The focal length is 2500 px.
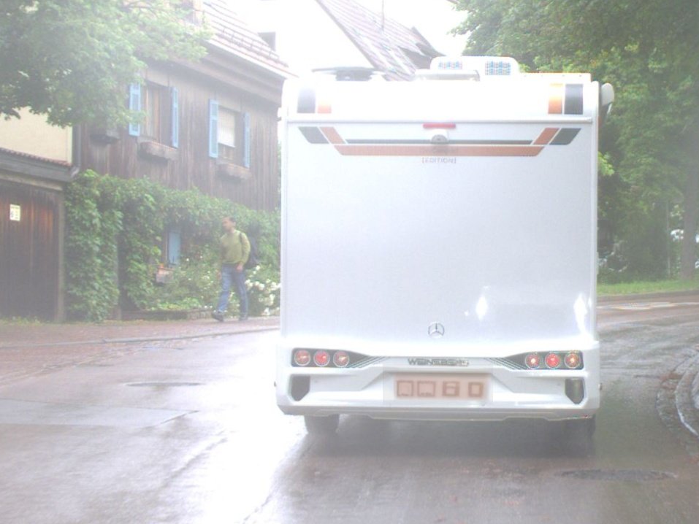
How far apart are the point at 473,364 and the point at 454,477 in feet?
2.52

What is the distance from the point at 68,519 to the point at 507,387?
4340mm

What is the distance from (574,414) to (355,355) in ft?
5.02

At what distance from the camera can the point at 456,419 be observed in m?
16.9

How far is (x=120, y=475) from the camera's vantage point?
616 inches

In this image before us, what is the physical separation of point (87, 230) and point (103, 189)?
0.74 meters

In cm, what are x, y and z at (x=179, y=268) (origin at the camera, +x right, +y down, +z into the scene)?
(-312, 13, 4621)

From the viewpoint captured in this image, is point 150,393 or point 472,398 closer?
point 472,398

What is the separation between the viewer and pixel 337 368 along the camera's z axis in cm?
1692

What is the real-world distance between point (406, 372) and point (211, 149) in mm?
32409

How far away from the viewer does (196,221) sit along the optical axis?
4801 centimetres

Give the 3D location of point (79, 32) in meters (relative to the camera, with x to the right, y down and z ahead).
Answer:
(-3.74, -3.15, 34.83)

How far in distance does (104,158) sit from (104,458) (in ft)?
87.1

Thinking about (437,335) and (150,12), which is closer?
(437,335)

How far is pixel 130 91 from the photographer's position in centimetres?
3774

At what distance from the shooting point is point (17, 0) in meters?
37.7

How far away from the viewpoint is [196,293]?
45826 mm

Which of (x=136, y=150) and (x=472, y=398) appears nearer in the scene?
(x=472, y=398)

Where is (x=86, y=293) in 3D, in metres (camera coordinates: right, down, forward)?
(-4.45, 0.54, 42.68)

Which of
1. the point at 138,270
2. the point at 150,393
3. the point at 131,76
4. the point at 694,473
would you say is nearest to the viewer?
the point at 694,473

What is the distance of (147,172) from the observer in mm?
44522

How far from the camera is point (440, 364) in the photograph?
16.9m

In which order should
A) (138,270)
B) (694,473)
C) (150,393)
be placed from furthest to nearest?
(138,270) → (150,393) → (694,473)
